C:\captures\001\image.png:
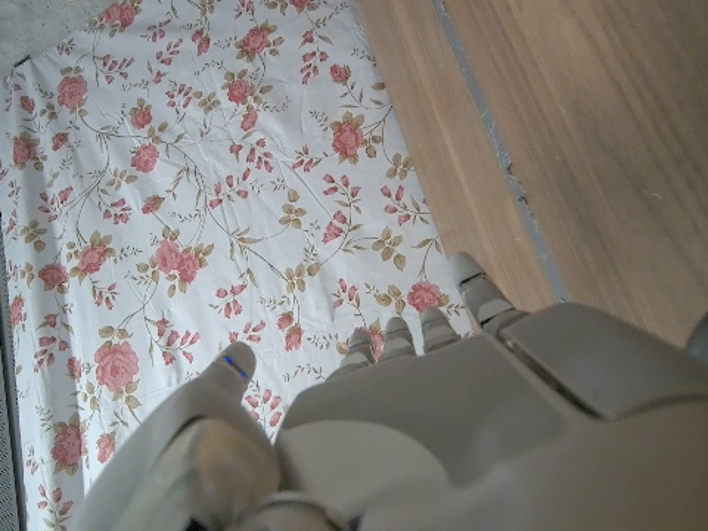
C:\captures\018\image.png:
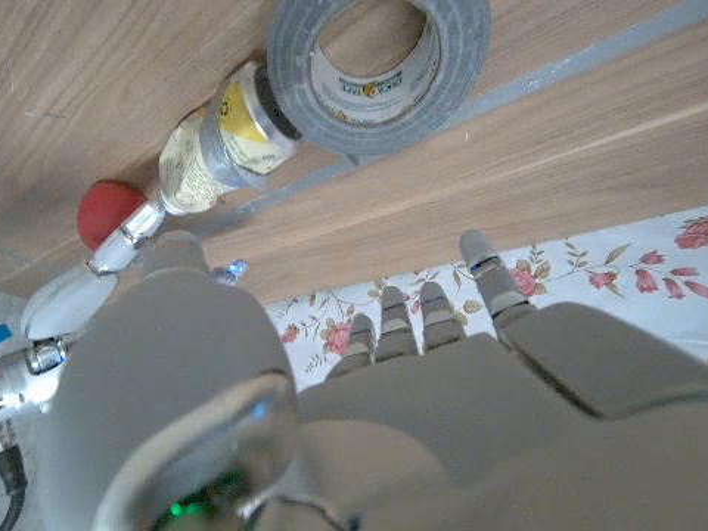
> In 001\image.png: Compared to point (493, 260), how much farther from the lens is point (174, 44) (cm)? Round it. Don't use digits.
thirty-one centimetres
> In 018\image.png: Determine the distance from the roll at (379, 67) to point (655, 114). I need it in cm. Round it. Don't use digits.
twenty-four centimetres
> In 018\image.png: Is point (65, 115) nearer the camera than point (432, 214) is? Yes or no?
yes
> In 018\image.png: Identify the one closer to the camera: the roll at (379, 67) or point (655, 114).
the roll at (379, 67)
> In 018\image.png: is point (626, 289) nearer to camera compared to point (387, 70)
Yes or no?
no
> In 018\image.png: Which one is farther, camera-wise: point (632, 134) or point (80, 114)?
point (632, 134)
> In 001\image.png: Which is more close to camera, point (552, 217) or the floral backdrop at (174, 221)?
point (552, 217)
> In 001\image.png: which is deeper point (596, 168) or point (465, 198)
point (465, 198)
